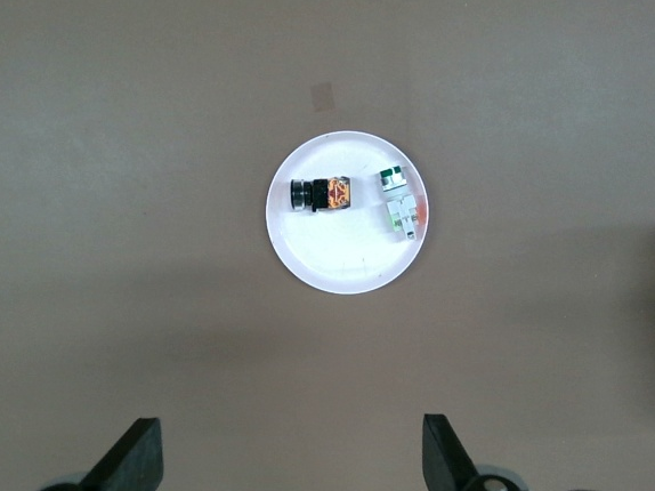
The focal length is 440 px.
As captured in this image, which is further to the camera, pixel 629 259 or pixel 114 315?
pixel 114 315

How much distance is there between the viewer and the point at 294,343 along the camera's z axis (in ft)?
1.772

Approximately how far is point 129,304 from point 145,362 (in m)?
0.077

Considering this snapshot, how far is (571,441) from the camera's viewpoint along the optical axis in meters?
0.539

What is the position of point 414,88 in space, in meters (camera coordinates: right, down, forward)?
(0.097, -0.174, 0.496)

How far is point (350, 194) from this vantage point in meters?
0.508

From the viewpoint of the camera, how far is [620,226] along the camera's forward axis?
1.651ft

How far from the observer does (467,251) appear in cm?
51.6

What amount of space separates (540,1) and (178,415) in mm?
642

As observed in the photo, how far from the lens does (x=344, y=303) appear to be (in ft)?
1.742

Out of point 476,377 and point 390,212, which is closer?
point 390,212

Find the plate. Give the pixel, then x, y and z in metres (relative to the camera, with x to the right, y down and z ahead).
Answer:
(331,271), at (0.005, 0.031, 0.524)

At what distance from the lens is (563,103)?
1.607 ft

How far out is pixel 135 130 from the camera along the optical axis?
0.517 m

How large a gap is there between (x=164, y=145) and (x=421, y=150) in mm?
297

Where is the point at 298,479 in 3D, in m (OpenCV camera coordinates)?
(-0.038, 0.303, 0.562)

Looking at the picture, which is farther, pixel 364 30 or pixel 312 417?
pixel 312 417

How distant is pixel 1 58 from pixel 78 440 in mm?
481
